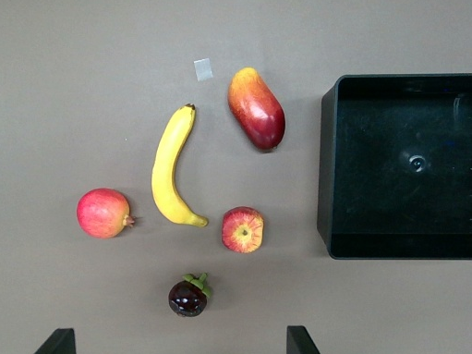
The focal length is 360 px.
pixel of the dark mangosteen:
(187, 298)
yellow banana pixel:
(169, 167)
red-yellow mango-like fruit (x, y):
(258, 109)
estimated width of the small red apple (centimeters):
6.0
